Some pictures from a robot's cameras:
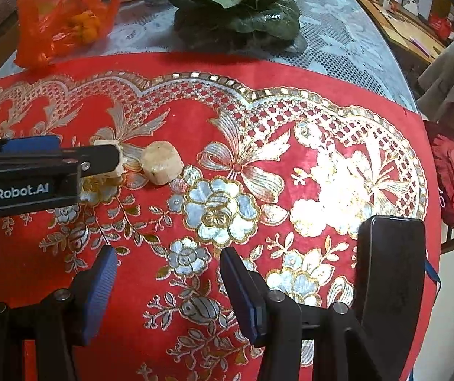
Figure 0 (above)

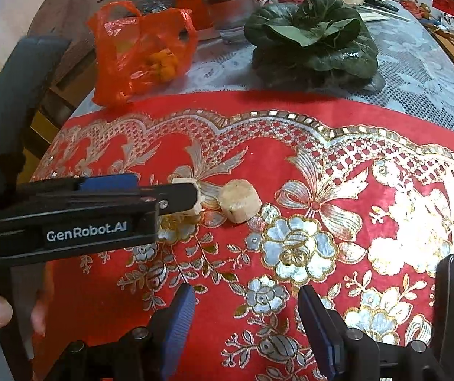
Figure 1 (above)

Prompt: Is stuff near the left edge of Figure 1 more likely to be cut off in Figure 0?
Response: yes

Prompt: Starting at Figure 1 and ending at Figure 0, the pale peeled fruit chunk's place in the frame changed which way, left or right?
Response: left

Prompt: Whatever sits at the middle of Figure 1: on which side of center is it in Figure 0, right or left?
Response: left

